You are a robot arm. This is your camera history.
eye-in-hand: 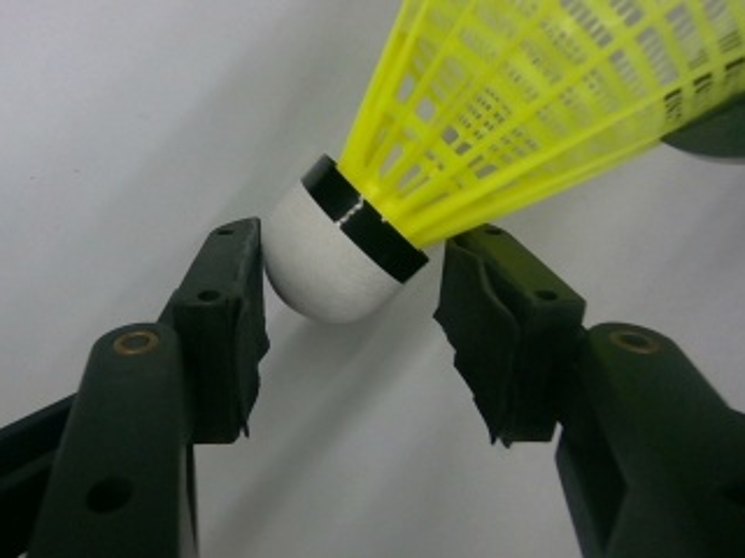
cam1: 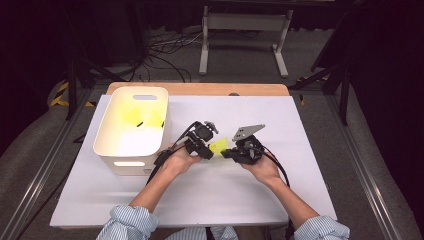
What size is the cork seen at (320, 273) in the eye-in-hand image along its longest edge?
about 2.3 cm
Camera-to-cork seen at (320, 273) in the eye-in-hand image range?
about 8.1 cm
